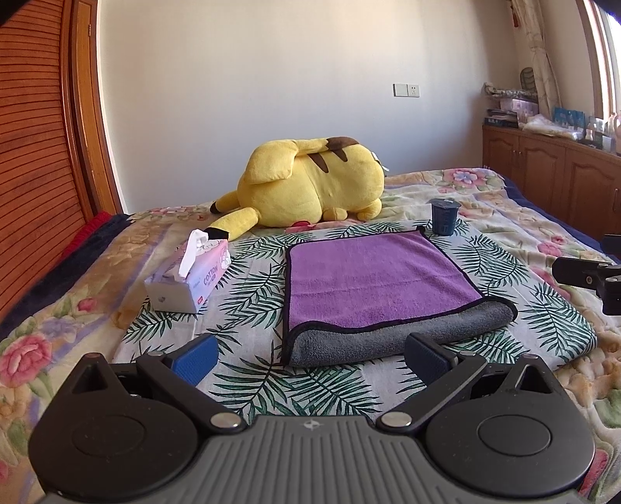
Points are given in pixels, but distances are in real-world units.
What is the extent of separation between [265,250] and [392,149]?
1407 millimetres

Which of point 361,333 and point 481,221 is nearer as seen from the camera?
point 361,333

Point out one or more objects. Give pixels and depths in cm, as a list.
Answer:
- tissue box (189, 277): 38.5 cm

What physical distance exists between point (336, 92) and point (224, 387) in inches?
65.41

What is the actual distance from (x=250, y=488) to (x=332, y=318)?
1.053 ft

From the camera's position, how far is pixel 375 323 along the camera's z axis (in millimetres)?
334

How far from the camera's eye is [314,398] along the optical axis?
0.258m

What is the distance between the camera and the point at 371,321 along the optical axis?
0.350 m

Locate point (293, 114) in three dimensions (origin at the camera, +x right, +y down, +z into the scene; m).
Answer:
(-0.114, -0.896, 1.501)

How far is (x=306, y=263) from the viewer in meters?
0.500

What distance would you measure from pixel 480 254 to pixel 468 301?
0.574ft

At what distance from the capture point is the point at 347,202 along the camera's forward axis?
725 mm

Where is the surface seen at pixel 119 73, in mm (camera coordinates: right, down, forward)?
(-1227, -1241, 1196)

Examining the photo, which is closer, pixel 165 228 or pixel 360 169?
pixel 360 169

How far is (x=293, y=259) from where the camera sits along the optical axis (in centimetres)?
51.6

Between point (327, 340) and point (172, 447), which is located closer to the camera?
point (172, 447)

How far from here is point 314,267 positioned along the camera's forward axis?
48.5cm

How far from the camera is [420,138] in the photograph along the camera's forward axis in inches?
63.46
